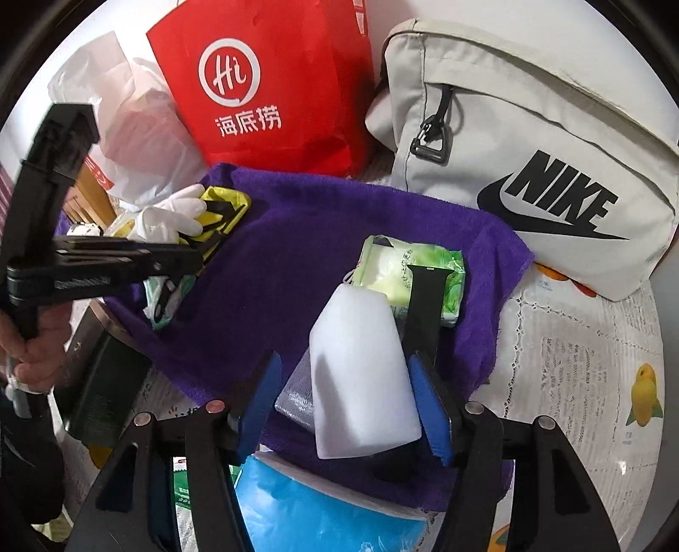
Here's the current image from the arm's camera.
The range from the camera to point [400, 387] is 109 millimetres.
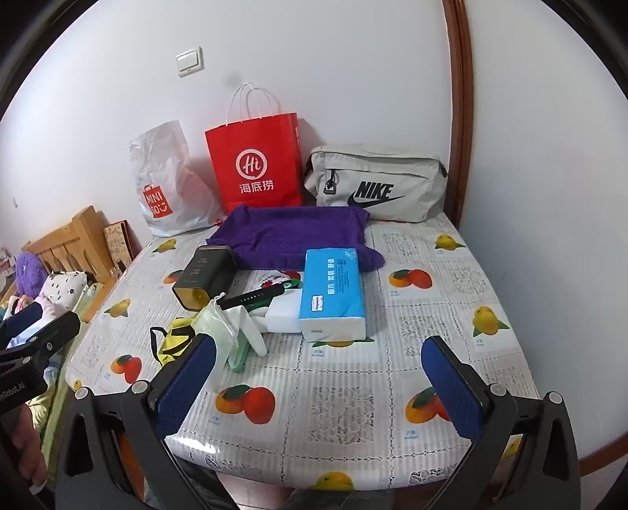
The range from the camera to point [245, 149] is 549 millimetres.
